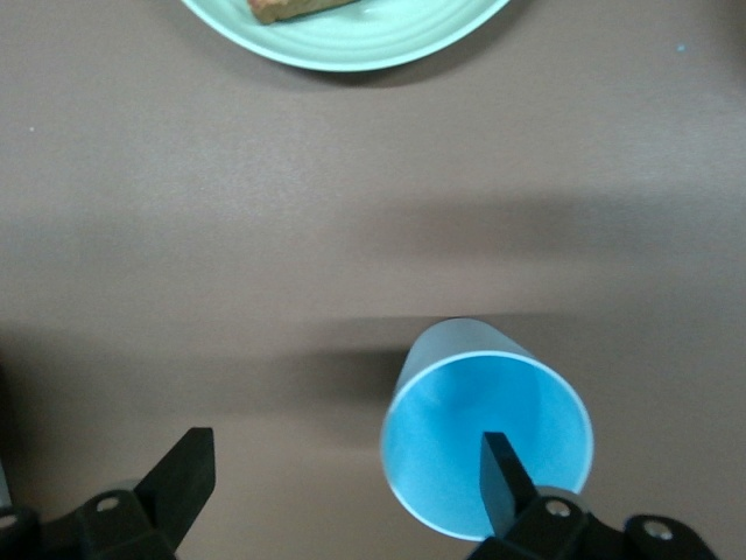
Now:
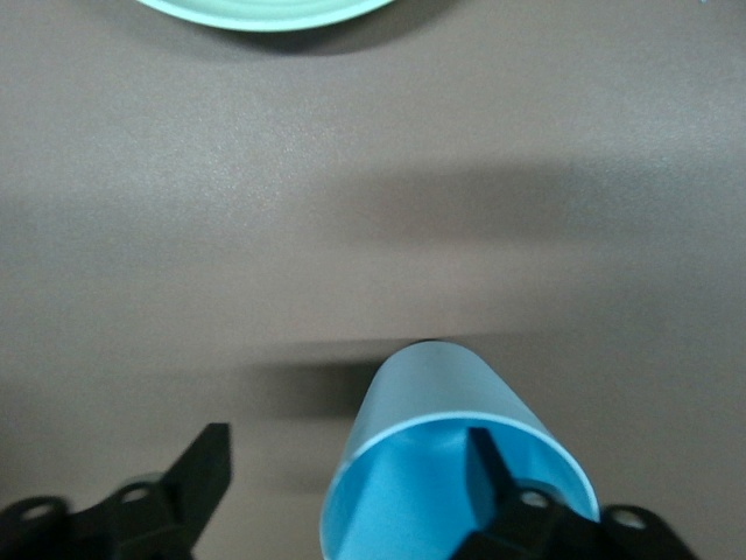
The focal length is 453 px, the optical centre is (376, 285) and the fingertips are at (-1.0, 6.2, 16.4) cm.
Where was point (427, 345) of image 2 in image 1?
[455, 323]
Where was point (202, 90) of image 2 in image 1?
[282, 113]
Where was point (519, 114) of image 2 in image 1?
[534, 136]
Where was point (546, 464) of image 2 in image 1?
[554, 399]
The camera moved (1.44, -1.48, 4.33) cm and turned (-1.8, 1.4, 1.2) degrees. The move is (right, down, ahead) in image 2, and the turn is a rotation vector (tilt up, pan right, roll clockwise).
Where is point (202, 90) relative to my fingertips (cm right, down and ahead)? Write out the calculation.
Same point in image 1: (282, 113)
Lens distortion: small
Without the rotation = (282, 113) rotated by (1.8, -1.4, -1.2) degrees = (265, 98)
Shift in x = 265 - 202 = 63 px
Pixels from centre = 265 - 376 = -111 px
Depth = (focal length * move right - pixels from centre * move ahead) / shift = (453 * 1.44 - (-111) * 4.33) / 63 = (652.32 - (-480.63)) / 63 = 1132.95 / 63 = 18.0 cm
Right of the camera ~ -7.0 cm
Down from the camera ~ -7.8 cm
Offset = (right, down, depth) - fingertips = (-7.0, -7.8, 18.0) - (-1.0, 6.2, 16.4) = (-6.0, -14.0, 1.6) cm
If I closed now, would that point be between the fingertips? no
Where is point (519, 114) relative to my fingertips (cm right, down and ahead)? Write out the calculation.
Same point in image 1: (534, 136)
Lens distortion: small
Without the rotation = (534, 136) rotated by (1.8, -1.4, -1.2) degrees = (520, 118)
Shift in y = 118 - 114 = 4 px, too small to triangulate
Depth ~ 17.5 cm
Right of the camera = (x - centre x) * depth / focal length = (519 - 376) * 17.5 / 453 = 5.5 cm
Down from the camera = (y - centre y) * depth / focal length = (114 - 285) * 17.5 / 453 = -6.6 cm
Offset = (right, down, depth) - fingertips = (5.5, -6.6, 17.5) - (-1.0, 6.2, 16.4) = (6.5, -12.8, 1.1) cm
If I closed now, would that point be between the fingertips? no
